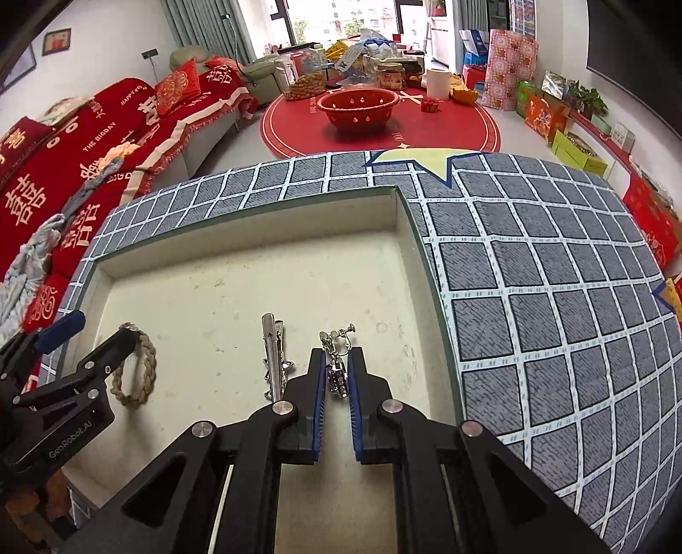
Operator: The spot at (201, 203) is how far from the camera?
A) 52.6 centimeters
B) 25.0 centimeters
Robot: B)
Operator: Along the viewing direction, how far away is the spot at (504, 209)?
A) 9.6 centimeters
B) 17.3 centimeters
Robot: B)
Operator: What's the range from the camera to the spot at (237, 454)?
A) 2.9 centimeters
B) 0.8 centimeters
C) 1.5 centimeters
D) 5.5 centimeters
Robot: D)
Operator: nearer the camera? the spot at (377, 261) or the spot at (146, 130)
A) the spot at (146, 130)
B) the spot at (377, 261)
Robot: B)
Operator: Depth of the spot at (157, 382) from the viewer?
A) 25.7 centimeters
B) 14.0 centimeters
Robot: B)
Operator: From where this photo was taken, how far away is the spot at (507, 107)?
A) 70.0 centimeters
B) 143.5 centimeters
Robot: B)
Operator: Distance between the spot at (146, 130) and the spot at (504, 209) please
A) 195.6 centimeters
B) 124.7 centimeters
Robot: A)
